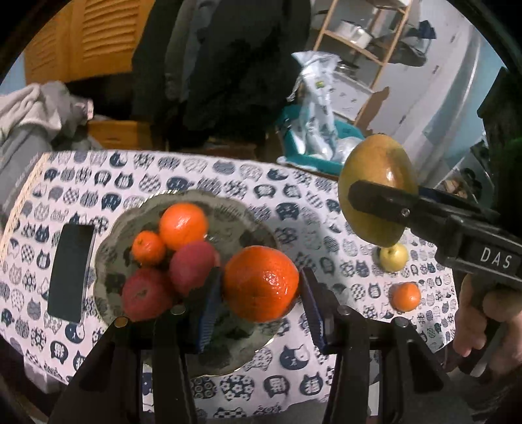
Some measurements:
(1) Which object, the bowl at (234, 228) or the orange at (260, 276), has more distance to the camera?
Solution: the bowl
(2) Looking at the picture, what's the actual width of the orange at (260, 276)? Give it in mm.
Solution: 42 millimetres
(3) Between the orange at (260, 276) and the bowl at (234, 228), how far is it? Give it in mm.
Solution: 213 millimetres
